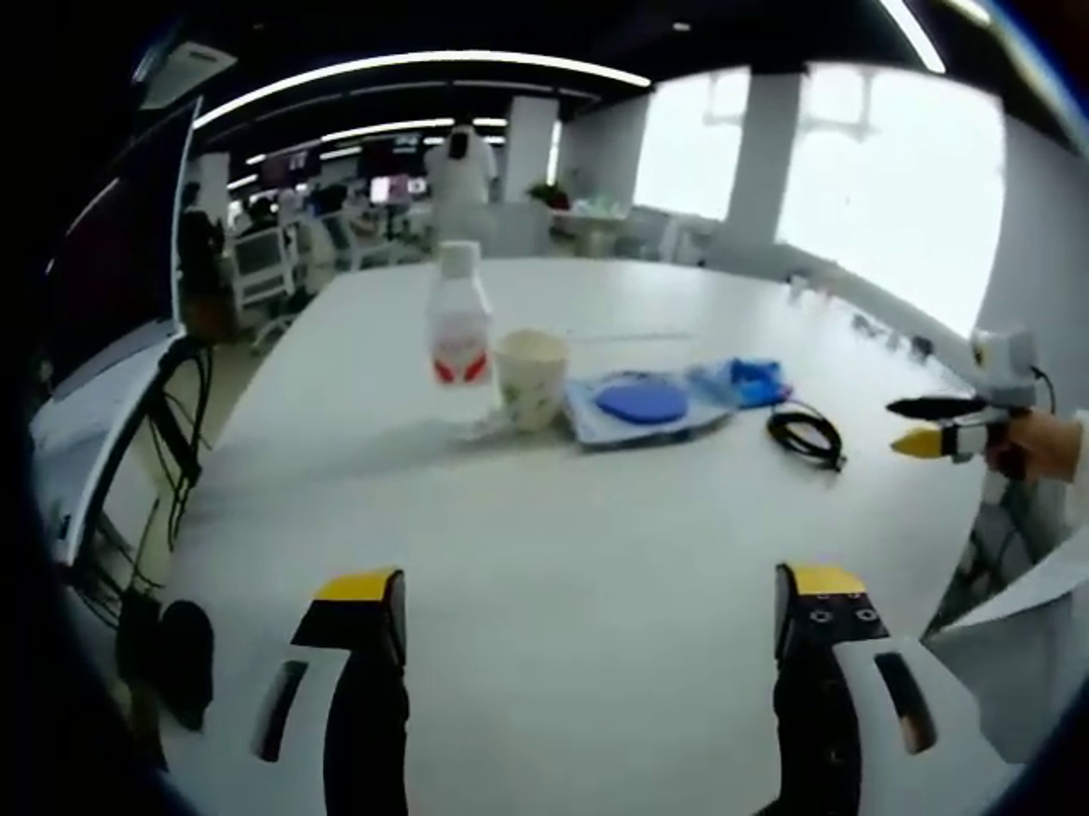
In reality, the paper cup at 541,369 is 5.7 centimetres wide.
The span of the paper cup at 541,369 along its longest direction is 9.7 centimetres.
